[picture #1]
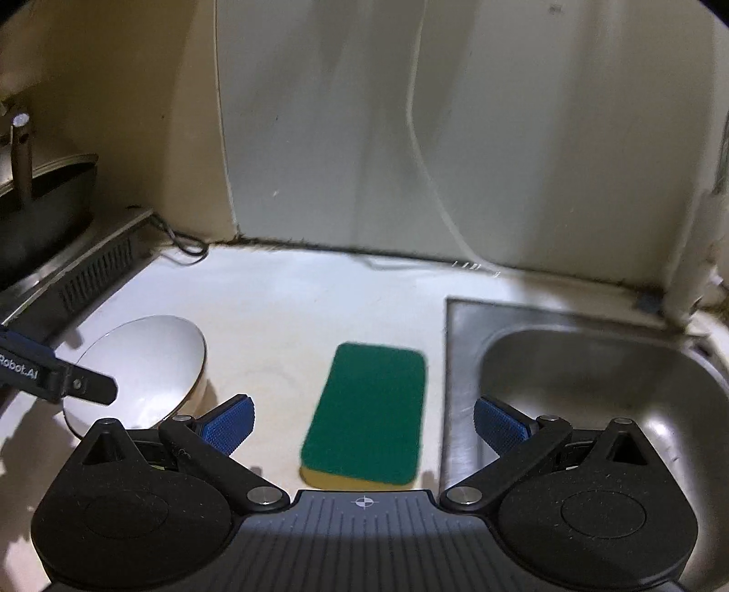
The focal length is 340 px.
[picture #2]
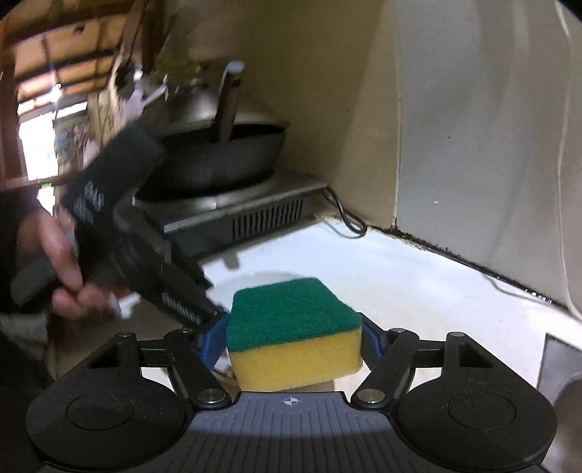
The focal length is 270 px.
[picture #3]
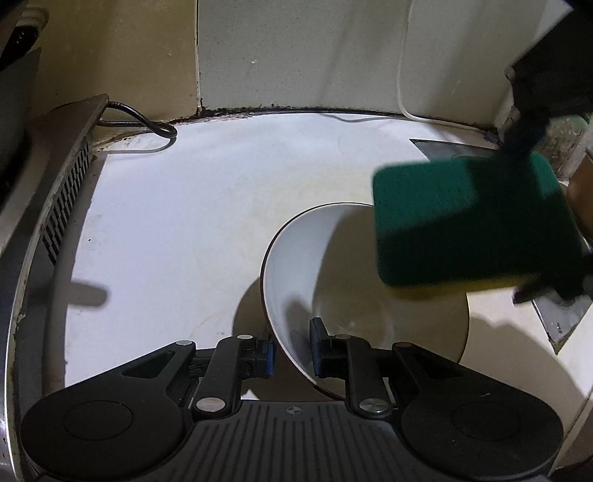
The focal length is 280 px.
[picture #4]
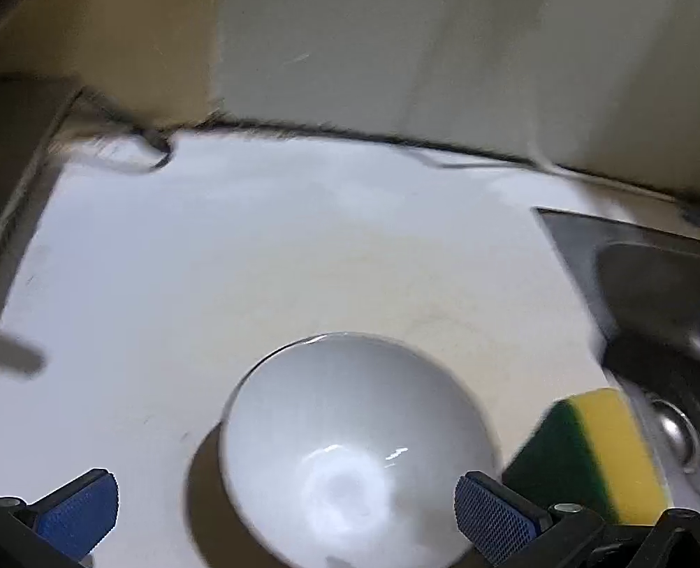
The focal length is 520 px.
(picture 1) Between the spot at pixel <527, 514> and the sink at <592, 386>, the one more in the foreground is the spot at pixel <527, 514>.
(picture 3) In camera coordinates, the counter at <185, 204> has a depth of 23.0 cm.
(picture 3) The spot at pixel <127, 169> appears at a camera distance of 25.1 cm.
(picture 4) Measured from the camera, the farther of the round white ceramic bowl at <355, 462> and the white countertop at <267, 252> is the white countertop.
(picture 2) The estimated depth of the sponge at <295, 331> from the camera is 11.0 cm.
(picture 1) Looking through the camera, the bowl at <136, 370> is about 22.0 cm away.
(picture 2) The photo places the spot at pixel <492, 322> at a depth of 22.9 cm.
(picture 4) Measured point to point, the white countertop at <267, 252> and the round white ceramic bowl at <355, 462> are 16.0 cm apart.
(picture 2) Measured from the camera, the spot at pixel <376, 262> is 35.6 cm away.
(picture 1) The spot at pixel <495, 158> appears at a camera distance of 31.8 cm.
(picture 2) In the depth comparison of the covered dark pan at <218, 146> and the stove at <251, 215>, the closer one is the covered dark pan.
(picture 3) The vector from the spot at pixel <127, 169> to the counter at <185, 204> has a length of 10.0 cm.
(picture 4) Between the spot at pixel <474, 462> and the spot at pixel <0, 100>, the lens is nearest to the spot at pixel <474, 462>.
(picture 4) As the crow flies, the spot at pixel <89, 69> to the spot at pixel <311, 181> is 20.7 cm.
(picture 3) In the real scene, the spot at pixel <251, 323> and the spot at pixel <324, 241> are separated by 7.1 cm, point to point.
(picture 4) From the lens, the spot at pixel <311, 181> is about 41.3 cm away.
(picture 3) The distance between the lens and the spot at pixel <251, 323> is 17.7 cm.
